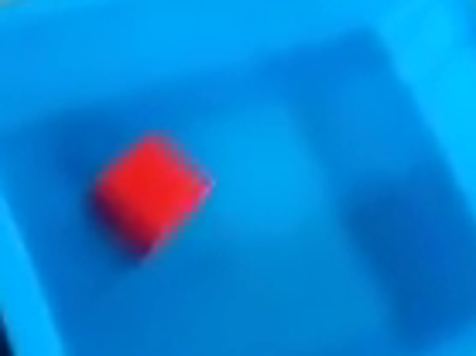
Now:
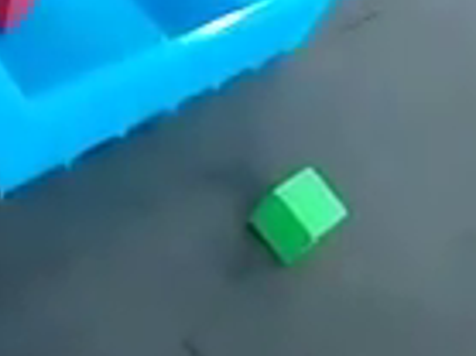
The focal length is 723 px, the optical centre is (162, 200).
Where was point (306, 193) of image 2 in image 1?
out of view
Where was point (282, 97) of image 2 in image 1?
out of view
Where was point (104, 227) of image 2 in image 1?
out of view
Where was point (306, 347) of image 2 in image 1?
out of view
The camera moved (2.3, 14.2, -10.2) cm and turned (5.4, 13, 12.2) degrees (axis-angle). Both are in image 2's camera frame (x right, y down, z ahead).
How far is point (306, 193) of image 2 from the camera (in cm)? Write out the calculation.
Same point in image 1: out of view, so can't triangulate
Depth ≈ 33.9 cm
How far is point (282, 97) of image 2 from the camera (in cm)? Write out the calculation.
Same point in image 1: out of view, so can't triangulate
Depth ≈ 41.0 cm
